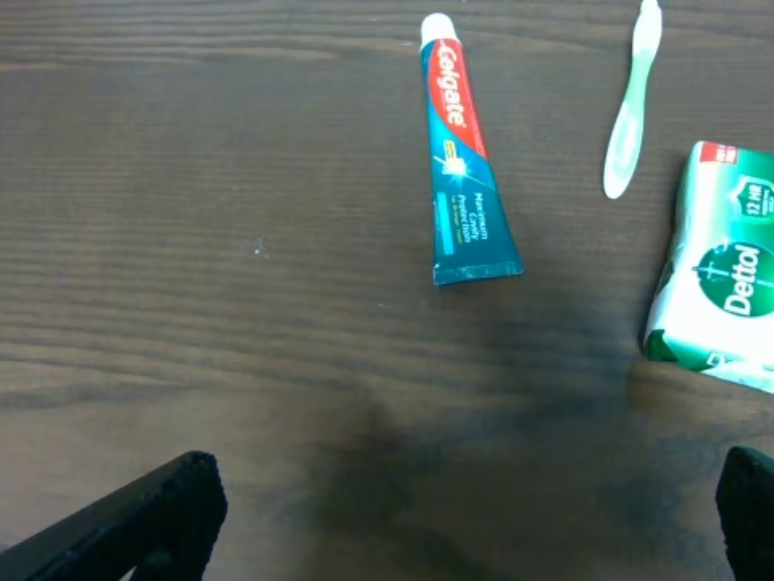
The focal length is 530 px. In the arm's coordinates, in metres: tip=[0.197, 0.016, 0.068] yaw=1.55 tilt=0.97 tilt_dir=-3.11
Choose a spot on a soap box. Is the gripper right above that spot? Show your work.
Soap box: pixel (757, 265)
Going straight down, the gripper lands at: (470, 523)
Offset right in the image ≈ 0.094 m
Offset up in the image ≈ 0.073 m
Image right, in the arm's axes = (cos(yaw), sin(yaw)) = (cos(1.55), sin(1.55)) = (0.021, 1.000)
Image up, in the arm's axes = (-sin(yaw), cos(yaw)) = (-1.000, 0.021)
Move = offset right × image right + offset up × image up = 0.094 × (0.021, 1.000) + 0.073 × (-1.000, 0.021) = (-0.071, 0.096) m
Target = tip + move = (0.197, 0.016) + (-0.071, 0.096) = (0.126, 0.112) m
Distance to move = √((-0.071)² + 0.096²) = 0.119 m
Lined up (within 0.02 m)? 0.119 ≥ 0.02, so no
